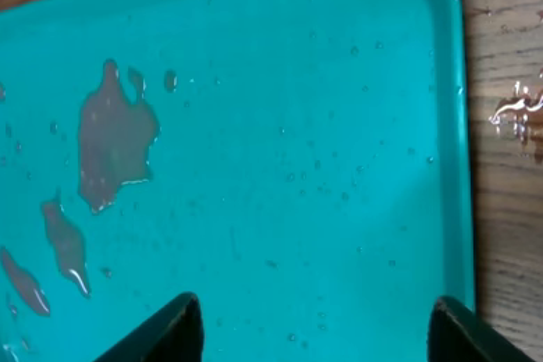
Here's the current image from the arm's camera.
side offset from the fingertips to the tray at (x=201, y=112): left by 6.2 cm
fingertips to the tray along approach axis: 15.9 cm
